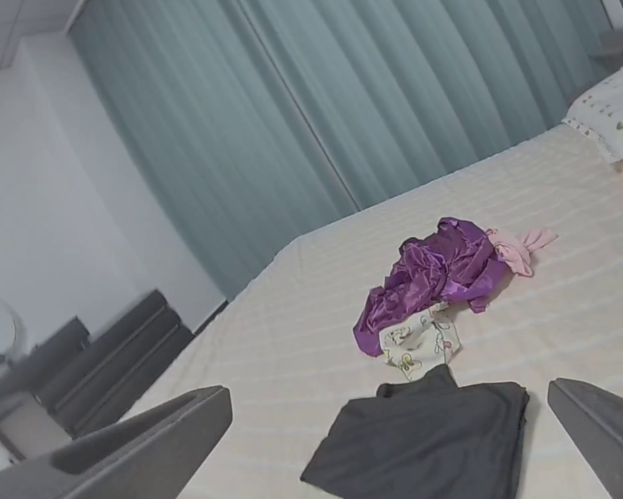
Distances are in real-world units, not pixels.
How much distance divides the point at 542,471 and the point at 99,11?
349.0 cm

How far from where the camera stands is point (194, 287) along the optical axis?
9.758 ft

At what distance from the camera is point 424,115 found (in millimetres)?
1687

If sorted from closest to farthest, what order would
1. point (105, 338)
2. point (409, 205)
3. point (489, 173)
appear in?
point (489, 173) → point (409, 205) → point (105, 338)

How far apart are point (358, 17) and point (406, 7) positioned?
26.2cm

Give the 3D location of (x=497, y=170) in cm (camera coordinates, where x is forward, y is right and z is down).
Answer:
(115.3, 68.9, -28.8)

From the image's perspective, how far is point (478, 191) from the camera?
1.097 metres

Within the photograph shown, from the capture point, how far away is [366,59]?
65.72 inches

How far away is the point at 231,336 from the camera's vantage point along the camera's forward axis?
1.247m

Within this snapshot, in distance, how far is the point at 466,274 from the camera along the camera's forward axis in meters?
0.624

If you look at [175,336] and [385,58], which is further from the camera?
[175,336]

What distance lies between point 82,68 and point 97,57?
0.775ft

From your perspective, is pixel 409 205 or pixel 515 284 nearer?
pixel 515 284

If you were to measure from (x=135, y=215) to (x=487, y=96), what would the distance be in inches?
105.17

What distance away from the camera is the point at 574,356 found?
1.272ft

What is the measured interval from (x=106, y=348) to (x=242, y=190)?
148.0 cm

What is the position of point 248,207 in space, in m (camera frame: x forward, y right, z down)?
(2.522, -0.460, -0.293)

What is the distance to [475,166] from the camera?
135.1cm

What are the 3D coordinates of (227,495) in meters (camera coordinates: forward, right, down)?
(0.569, -0.166, 0.443)

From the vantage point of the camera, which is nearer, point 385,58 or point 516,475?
point 516,475

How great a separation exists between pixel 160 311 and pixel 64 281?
29.37 inches

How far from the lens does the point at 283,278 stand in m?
1.505

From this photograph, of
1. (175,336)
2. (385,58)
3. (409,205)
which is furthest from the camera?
(175,336)
